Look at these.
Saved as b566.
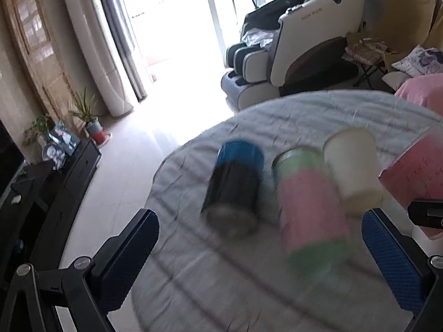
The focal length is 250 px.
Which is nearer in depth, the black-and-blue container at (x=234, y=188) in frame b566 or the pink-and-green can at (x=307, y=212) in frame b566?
The pink-and-green can.

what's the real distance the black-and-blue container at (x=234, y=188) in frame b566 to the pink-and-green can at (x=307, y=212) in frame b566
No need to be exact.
Around 85 millimeters.

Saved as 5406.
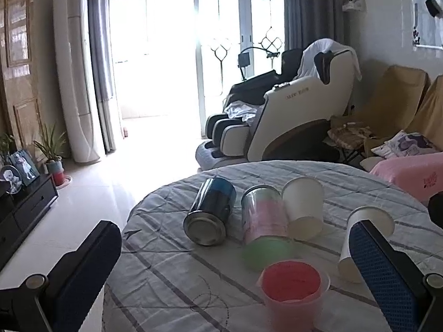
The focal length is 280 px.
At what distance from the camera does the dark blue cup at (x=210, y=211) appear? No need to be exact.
Around 379 millimeters.

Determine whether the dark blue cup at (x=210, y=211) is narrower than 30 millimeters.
Nope.

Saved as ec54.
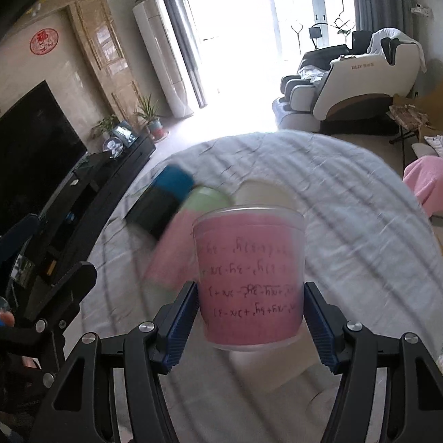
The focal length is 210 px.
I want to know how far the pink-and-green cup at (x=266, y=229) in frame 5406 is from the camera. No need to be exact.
Around 328 millimeters.

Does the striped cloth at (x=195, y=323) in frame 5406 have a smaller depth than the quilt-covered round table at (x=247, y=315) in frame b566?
Nope.

